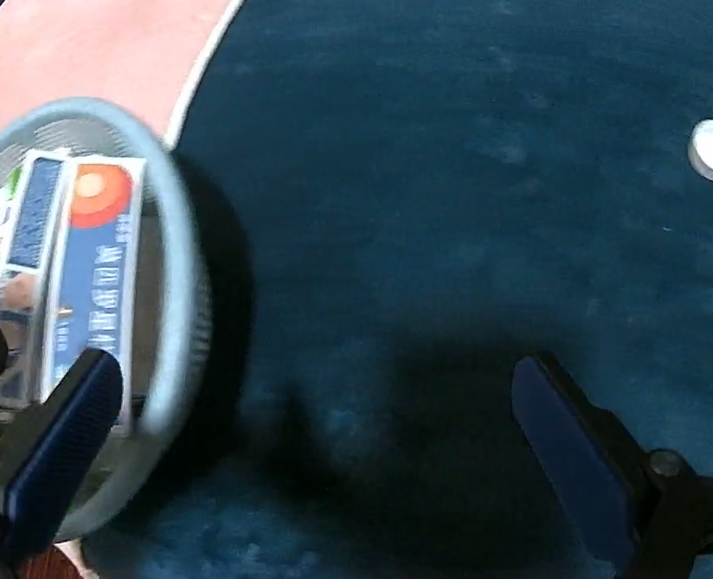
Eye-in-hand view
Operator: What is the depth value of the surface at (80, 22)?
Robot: roughly 33.7 centimeters
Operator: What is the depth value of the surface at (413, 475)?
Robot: roughly 18.1 centimeters
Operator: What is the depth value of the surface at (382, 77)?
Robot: roughly 23.0 centimeters
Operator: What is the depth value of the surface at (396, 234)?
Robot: roughly 20.7 centimeters
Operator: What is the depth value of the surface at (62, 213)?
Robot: roughly 16.8 centimeters
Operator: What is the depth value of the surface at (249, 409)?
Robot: roughly 20.7 centimeters
